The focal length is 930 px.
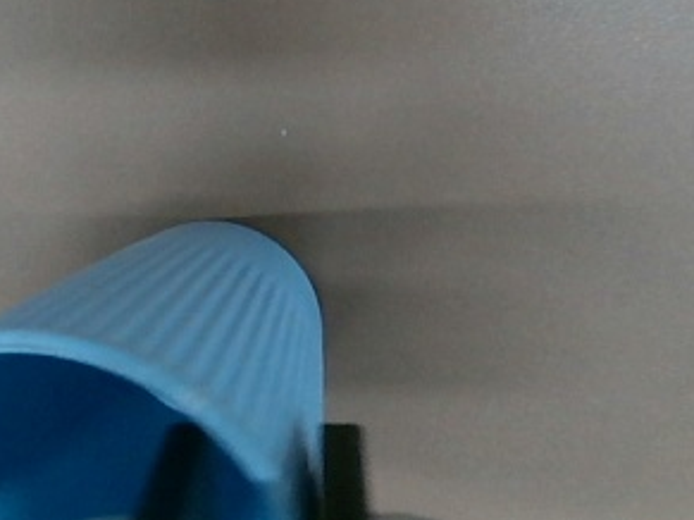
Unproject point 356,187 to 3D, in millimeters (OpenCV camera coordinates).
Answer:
(2, -18, 229)

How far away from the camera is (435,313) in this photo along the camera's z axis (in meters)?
0.238

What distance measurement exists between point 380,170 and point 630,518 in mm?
113

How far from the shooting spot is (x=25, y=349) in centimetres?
13.9

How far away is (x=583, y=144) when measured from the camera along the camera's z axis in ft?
0.725

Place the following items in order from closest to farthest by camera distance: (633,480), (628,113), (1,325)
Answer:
1. (1,325)
2. (628,113)
3. (633,480)

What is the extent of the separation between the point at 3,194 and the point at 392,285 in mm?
103

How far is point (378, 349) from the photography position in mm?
242

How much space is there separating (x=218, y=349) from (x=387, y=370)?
95 millimetres

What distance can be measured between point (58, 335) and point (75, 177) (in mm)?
102

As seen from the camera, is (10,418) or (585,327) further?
(585,327)

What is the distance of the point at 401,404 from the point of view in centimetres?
24.6

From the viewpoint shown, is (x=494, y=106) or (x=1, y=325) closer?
(x=1, y=325)

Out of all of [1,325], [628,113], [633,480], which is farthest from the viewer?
[633,480]

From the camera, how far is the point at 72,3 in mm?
219

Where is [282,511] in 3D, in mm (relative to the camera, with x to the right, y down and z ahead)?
(-9, 36, 139)

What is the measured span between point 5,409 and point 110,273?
0.126 ft

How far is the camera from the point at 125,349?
0.456 ft

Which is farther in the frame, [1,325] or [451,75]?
[451,75]

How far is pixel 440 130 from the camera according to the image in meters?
0.222

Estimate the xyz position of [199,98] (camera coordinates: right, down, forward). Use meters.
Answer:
(-0.037, -0.040, 0.224)

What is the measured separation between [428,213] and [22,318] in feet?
0.359

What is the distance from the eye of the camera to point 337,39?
0.217 meters
